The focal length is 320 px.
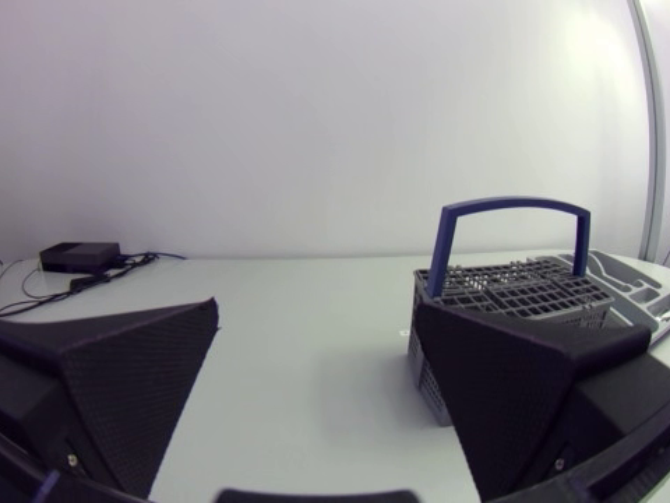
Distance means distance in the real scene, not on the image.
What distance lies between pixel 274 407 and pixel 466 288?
0.789ft

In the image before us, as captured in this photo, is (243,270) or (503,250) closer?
(243,270)

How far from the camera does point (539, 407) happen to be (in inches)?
1.86

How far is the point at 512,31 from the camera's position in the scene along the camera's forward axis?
2.179ft

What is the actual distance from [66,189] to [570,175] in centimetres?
159.6

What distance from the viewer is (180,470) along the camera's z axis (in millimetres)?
208

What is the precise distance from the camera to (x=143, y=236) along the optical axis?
0.752 metres

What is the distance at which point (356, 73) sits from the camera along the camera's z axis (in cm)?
68.0

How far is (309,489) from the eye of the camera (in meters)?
0.208

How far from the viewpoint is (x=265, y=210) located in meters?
0.764

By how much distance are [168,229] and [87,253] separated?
0.771 ft

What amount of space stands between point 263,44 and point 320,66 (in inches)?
6.09

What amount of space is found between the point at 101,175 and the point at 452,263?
38.42 inches

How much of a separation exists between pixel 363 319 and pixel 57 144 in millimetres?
978

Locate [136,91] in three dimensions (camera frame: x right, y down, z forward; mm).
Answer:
(-519, -412, 631)

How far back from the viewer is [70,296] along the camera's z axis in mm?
496

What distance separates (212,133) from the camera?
0.692m

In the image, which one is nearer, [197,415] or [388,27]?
[197,415]

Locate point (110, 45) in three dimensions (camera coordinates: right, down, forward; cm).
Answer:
(-62.0, -56.4, 57.3)

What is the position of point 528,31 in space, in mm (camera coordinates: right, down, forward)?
(618, -658, 664)

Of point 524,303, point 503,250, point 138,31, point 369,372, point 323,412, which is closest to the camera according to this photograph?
point 524,303

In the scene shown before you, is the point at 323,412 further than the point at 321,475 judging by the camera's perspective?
Yes

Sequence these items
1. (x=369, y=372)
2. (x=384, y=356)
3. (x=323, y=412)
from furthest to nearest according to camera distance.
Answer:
(x=384, y=356)
(x=369, y=372)
(x=323, y=412)
